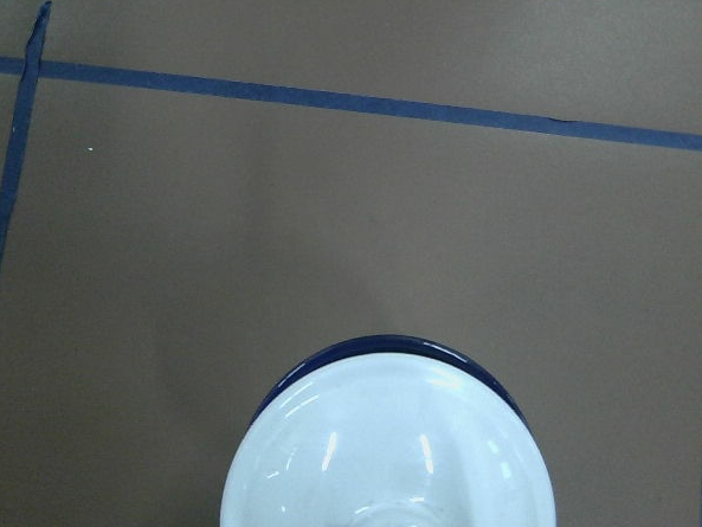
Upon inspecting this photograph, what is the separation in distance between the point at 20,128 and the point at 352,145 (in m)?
0.187

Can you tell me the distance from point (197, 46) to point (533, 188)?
8.26 inches

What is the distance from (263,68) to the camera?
31.9 cm

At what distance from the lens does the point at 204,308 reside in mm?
303

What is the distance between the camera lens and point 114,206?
30.9 centimetres

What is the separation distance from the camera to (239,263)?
0.306 meters

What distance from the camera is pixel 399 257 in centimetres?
30.8

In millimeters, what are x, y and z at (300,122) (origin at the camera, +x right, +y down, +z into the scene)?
(-29, -81, 316)

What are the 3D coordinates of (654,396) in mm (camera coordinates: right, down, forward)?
(169, 74, 302)

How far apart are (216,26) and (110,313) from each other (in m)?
0.174

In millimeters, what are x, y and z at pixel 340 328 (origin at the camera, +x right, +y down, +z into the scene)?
(-6, 36, 303)

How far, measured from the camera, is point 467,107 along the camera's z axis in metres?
0.319

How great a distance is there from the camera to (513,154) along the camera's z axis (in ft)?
1.037

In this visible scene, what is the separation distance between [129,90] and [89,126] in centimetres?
3.0

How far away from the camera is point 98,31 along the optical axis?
32.0 cm

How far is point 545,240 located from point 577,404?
92mm

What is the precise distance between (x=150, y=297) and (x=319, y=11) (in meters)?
0.191

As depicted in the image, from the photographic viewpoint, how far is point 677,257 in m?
0.311
